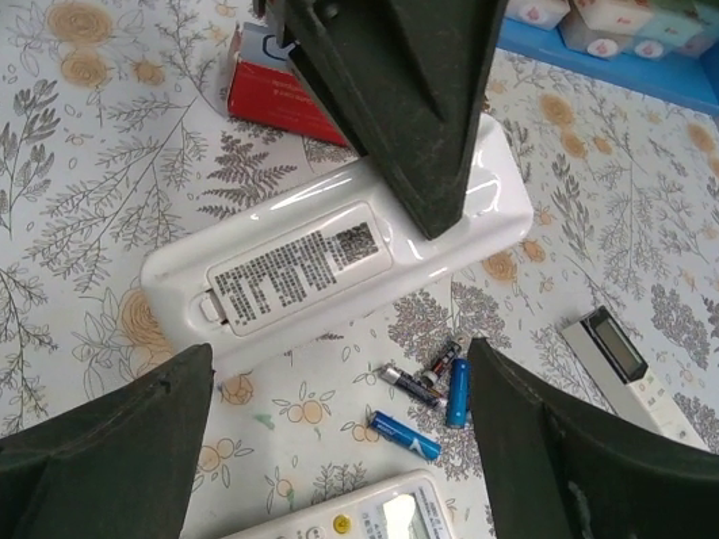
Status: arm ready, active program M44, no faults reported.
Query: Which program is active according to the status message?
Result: M44
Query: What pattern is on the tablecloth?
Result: Leaves, ferns and flowers
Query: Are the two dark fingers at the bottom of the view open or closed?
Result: The gripper is open, with a wide gap between its fingers.
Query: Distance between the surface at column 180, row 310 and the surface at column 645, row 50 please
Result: The Euclidean distance from the surface at column 180, row 310 to the surface at column 645, row 50 measures 60.3 cm.
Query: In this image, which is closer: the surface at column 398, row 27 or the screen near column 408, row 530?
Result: Comparing how far the surface at column 398, row 27 and the screen near column 408, row 530 are from the camera, the nearer is the surface at column 398, row 27.
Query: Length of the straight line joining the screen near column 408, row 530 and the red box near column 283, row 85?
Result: From the screen near column 408, row 530 to the red box near column 283, row 85 it is 26.9 cm.
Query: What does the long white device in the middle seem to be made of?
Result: Glossy white plastic
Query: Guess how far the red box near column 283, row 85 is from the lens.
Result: The red box near column 283, row 85 appears at a camera distance of 34.1 cm.
